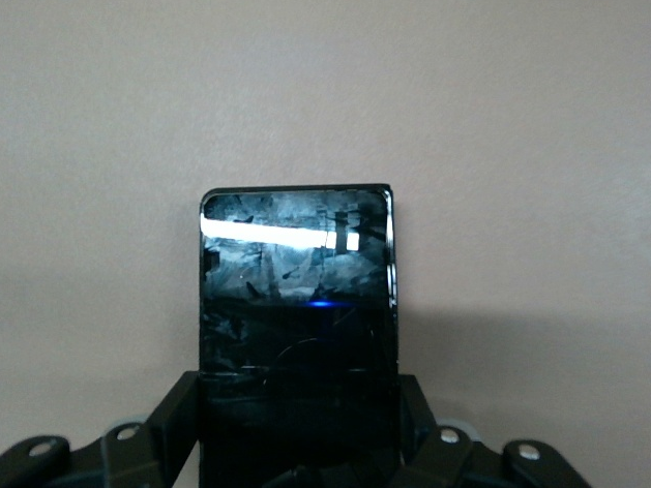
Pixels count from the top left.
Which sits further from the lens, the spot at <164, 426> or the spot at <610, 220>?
spot at <610, 220>
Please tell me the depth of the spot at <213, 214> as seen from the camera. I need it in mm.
143
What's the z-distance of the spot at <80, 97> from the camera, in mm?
176
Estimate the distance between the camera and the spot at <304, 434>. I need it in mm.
135
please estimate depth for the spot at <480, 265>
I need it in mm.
169
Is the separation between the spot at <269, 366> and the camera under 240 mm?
yep
